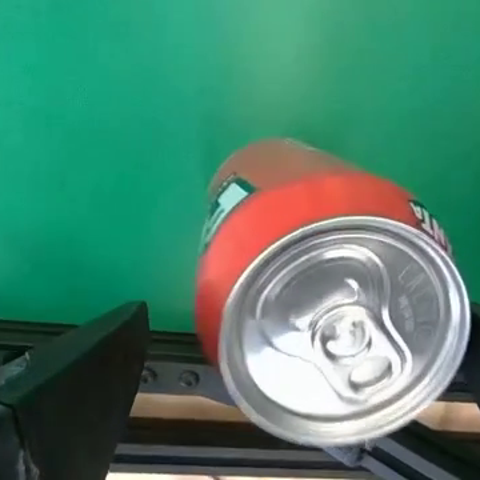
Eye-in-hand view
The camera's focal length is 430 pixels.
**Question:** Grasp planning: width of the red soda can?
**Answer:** around 60mm

